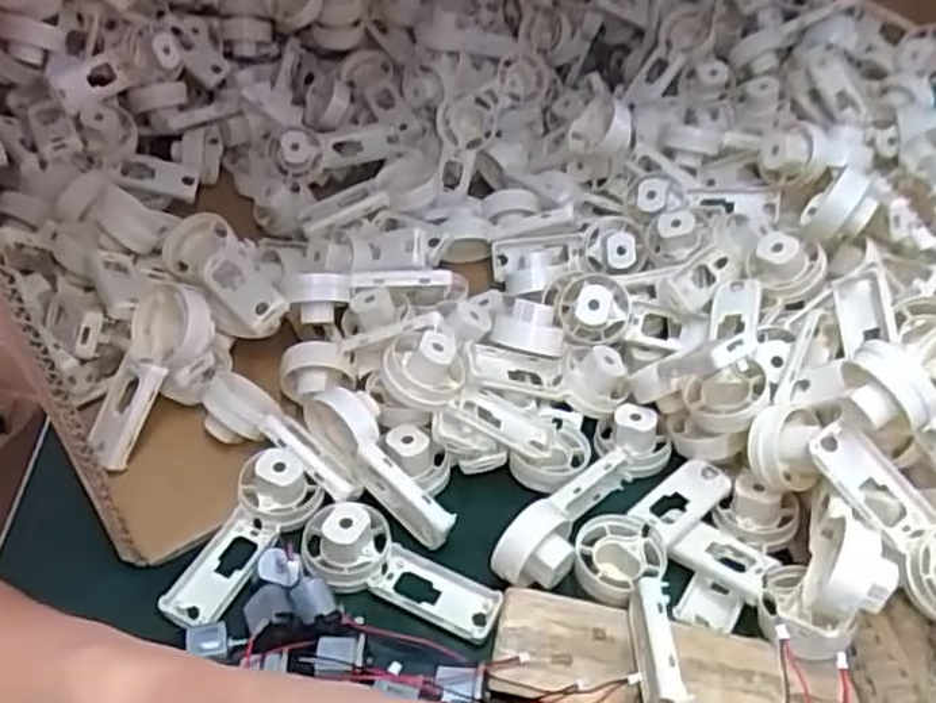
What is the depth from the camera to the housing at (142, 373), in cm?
39.5
